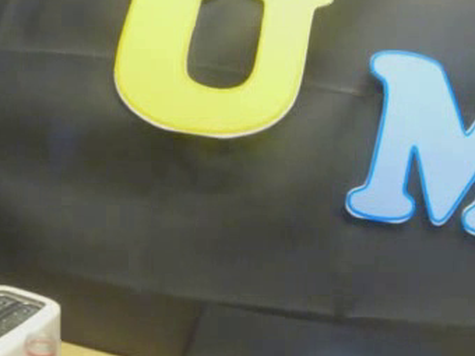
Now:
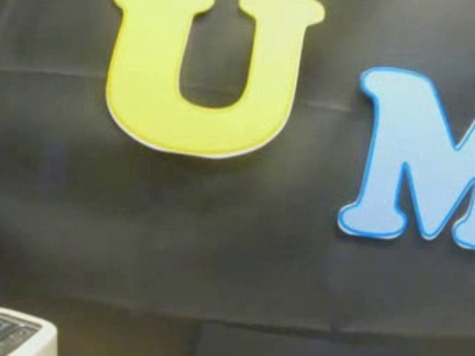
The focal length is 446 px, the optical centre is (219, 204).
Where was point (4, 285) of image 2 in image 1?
[10, 264]
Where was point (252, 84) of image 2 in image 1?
[260, 65]
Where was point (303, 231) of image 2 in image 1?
[310, 213]
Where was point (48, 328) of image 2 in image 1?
[51, 306]
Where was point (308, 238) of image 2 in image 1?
[314, 220]
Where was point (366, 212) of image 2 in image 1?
[374, 196]
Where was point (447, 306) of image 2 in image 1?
[455, 294]
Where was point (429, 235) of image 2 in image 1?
[438, 220]
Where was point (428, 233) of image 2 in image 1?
[436, 219]
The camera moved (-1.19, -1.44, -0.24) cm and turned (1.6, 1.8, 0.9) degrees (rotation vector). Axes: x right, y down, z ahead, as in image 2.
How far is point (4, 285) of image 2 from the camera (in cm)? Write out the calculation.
Same point in image 1: (10, 264)
Lens distortion: too large to triangulate
Depth ≈ 74.8 cm
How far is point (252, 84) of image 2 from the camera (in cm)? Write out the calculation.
Same point in image 1: (260, 65)
Lens distortion: too large to triangulate
Depth ≈ 70.4 cm
